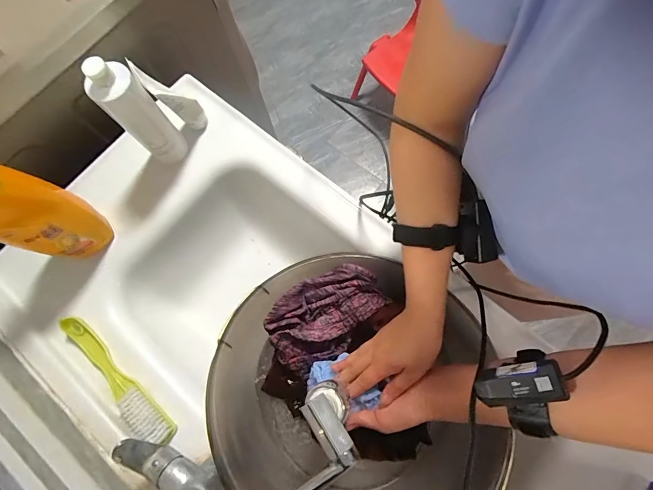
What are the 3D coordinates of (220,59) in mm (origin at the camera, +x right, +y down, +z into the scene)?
(-226, -395, 748)

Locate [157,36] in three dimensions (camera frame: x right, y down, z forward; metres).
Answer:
(-0.305, -0.376, 0.633)

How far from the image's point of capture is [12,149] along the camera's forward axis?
22.55 inches

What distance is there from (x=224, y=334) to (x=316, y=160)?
116.1 centimetres

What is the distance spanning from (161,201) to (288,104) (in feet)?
3.68

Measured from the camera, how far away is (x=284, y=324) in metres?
0.54

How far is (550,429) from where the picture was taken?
326 mm

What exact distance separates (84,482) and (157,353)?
0.21m

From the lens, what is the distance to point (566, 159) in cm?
23.3

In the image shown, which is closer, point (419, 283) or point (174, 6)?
point (419, 283)

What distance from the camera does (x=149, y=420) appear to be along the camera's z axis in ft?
1.61

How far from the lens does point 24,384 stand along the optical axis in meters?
0.48

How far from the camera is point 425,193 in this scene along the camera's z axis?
0.36 m

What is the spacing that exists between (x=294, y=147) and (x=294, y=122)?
0.12 metres

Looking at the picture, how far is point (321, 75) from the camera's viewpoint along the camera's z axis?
5.295 ft

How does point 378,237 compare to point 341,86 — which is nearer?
point 378,237

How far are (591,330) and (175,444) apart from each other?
0.61 meters

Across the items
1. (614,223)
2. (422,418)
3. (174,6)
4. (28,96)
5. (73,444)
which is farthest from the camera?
(174,6)

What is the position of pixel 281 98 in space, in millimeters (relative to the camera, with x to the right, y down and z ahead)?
(-206, -664, 1593)

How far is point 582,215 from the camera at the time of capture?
25.4cm

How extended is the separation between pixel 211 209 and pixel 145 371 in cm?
29.1

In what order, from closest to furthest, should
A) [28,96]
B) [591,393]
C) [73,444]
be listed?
[591,393] < [73,444] < [28,96]
